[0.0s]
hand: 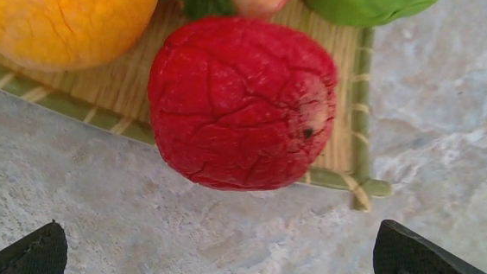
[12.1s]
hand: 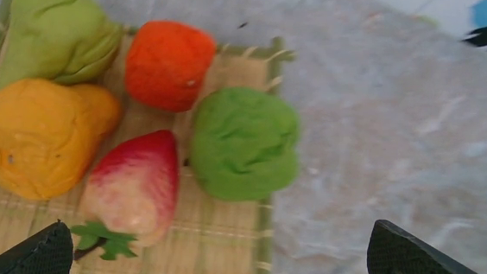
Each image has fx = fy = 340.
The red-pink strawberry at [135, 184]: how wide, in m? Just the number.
0.045
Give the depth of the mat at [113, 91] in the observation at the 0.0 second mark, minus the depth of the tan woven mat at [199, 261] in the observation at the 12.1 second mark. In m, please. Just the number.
-0.067
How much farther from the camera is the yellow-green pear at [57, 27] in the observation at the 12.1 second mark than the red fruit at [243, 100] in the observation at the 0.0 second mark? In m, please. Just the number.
0.091
